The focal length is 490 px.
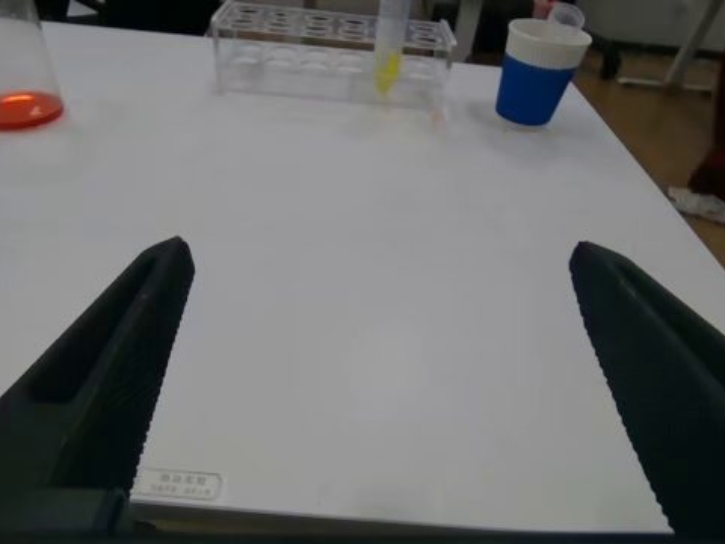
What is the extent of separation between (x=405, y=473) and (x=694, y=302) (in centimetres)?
24.9

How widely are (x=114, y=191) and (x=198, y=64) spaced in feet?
0.863

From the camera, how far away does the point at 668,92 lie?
2735 mm

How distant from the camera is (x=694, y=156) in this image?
7.139 feet

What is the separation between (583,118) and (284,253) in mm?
401

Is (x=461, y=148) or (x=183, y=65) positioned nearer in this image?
(x=461, y=148)

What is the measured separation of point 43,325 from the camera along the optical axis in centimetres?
26.9

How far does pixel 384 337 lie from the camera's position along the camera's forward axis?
11.44 inches

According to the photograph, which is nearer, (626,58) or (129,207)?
(129,207)

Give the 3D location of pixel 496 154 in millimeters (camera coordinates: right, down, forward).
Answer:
(126, -111, 470)

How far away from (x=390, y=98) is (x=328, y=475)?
1.347ft

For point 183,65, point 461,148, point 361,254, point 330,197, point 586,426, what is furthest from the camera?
point 183,65

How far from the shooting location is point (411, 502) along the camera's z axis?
0.221 m

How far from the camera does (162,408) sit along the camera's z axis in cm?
24.0

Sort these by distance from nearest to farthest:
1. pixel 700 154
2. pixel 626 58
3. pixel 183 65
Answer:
pixel 183 65
pixel 700 154
pixel 626 58

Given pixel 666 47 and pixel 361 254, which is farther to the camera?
pixel 666 47

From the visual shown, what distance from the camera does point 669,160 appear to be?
6.935 ft

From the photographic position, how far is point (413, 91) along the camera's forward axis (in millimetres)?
521

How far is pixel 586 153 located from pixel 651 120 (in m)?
2.349

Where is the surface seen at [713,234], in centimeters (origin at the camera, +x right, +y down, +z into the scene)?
(122.0, -12.9, 173.4)

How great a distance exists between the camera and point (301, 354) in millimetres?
275

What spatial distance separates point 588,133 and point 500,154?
0.125 m

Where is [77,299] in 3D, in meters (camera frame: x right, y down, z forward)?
(-0.170, 0.017, 0.285)
